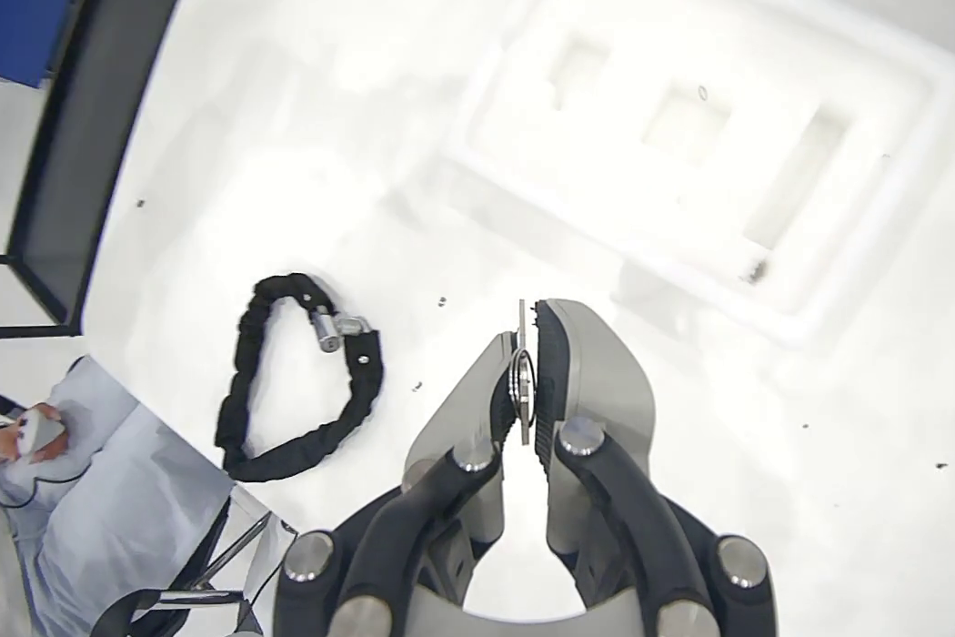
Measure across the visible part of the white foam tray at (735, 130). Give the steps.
Actual size: about 30.0 cm
Edge pixels: (508, 10), (891, 212)
Apparent size = sqrt((891 - 508)^2 + (212 - 10)^2) = 433 px
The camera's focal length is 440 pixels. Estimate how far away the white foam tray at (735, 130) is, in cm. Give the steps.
Depth = focal length * actual size / apparent size = 440 * 30.0 / 433 = 30.5 cm
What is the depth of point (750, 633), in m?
0.062
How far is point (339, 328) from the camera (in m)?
0.389
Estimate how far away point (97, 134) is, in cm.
77.9
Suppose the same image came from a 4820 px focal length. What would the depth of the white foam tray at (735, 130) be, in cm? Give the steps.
Depth = focal length * actual size / apparent size = 4820 * 30.0 / 433 = 333.9 cm
